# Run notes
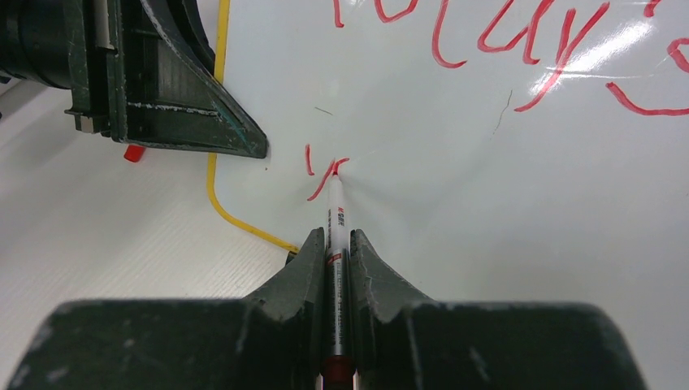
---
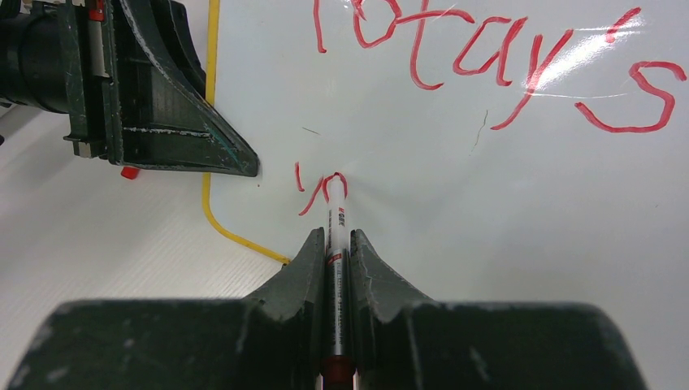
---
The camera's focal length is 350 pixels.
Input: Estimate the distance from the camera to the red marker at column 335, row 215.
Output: 16.1 cm
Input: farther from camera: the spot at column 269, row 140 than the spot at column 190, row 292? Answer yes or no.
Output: No
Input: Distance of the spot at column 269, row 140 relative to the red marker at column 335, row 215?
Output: 8.2 cm
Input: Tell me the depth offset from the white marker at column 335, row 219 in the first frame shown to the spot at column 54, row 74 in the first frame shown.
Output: 3.5 cm
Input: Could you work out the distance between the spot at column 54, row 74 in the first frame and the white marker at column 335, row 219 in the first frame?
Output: 17.7 cm
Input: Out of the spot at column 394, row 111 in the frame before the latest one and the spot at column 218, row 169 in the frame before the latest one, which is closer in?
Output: The spot at column 394, row 111 in the frame before the latest one
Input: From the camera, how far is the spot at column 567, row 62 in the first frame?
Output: 15.1 cm
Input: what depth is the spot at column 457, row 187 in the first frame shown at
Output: 19.2 cm
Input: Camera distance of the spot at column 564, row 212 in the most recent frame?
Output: 18.0 cm
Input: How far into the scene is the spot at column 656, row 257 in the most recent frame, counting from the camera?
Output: 17.6 cm
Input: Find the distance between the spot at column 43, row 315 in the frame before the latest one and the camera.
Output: 25.2 cm
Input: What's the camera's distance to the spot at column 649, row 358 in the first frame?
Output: 20.0 cm
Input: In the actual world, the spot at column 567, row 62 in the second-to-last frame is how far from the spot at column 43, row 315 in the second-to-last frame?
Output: 36.0 cm
